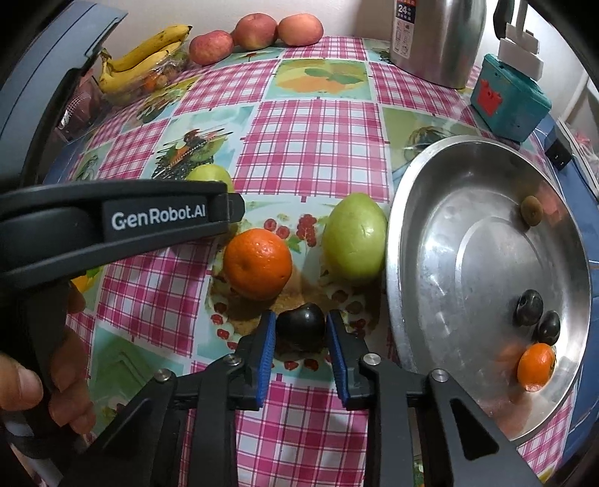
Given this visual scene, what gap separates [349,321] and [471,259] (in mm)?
100

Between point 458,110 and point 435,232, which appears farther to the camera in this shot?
point 458,110

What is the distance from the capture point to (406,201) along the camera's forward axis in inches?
4.54

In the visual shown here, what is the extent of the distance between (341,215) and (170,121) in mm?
259

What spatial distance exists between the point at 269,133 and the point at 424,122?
152 millimetres

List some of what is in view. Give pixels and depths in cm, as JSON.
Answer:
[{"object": "metal basin", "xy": [411, 194], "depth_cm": 11.9}, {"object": "dark plum", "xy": [301, 325], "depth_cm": 11.6}]

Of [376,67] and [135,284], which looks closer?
[135,284]

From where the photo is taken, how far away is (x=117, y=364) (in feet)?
0.442

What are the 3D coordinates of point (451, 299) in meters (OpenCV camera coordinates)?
(0.100, 0.028, 0.125)

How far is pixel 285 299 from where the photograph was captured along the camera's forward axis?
140mm

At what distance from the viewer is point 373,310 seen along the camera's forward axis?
131 millimetres

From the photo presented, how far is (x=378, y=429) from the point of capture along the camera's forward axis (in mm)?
47

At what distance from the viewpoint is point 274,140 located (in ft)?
0.592

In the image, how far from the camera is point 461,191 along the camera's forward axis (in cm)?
14.4

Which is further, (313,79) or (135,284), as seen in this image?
(313,79)

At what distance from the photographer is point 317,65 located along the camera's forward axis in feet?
0.722

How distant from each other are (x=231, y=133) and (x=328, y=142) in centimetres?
9.4

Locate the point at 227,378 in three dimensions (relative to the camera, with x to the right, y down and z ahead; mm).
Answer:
(-24, 41, 68)
